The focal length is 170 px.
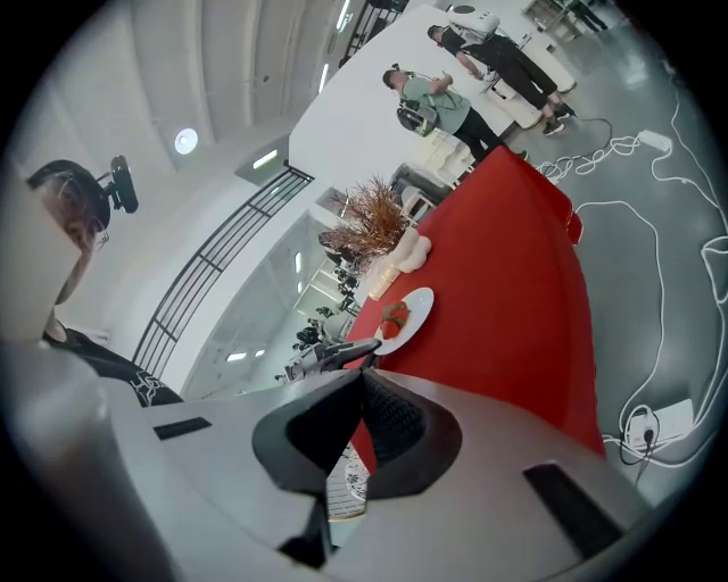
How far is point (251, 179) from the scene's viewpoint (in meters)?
3.33

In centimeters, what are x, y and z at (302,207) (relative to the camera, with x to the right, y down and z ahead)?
(-132.9, -170.2, 336.5)

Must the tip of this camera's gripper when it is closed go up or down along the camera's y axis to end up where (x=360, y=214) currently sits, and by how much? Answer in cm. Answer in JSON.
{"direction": "up", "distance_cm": 20.8}

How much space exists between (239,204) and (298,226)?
143.5 cm

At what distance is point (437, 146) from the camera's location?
2.00 metres

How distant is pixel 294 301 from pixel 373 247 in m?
5.09

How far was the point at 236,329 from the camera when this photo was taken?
318.3 centimetres

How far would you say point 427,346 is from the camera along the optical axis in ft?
0.74

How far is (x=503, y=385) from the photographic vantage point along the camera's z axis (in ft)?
0.34

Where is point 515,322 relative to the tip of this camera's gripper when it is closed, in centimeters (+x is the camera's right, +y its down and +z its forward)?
(14.3, -2.1, 1.7)

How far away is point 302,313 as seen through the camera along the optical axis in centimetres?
500.5

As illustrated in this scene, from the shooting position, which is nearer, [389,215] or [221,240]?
[389,215]

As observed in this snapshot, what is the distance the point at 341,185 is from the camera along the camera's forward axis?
11.745ft

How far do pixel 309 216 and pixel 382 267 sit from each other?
3643 millimetres

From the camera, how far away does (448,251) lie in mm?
315

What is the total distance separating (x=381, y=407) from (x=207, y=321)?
339.5cm

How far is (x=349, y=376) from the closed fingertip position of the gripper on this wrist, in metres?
0.009

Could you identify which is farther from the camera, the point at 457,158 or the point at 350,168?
the point at 350,168

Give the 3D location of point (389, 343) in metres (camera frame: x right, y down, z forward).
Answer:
(0.043, 0.098, 0.284)

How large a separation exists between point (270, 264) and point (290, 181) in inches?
84.21

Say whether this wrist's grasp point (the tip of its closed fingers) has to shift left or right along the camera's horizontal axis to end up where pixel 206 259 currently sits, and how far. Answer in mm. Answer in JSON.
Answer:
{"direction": "left", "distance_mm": 2962}

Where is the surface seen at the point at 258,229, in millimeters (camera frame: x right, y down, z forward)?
(-2130, -1172, 3062)

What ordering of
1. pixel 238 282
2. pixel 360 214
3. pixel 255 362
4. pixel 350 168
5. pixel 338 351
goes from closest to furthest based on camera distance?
pixel 338 351 < pixel 360 214 < pixel 238 282 < pixel 350 168 < pixel 255 362

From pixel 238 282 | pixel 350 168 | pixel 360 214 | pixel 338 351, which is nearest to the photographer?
pixel 338 351

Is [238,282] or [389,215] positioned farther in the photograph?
[238,282]

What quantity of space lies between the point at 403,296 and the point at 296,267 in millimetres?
4588

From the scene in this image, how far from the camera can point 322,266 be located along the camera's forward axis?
5236 mm
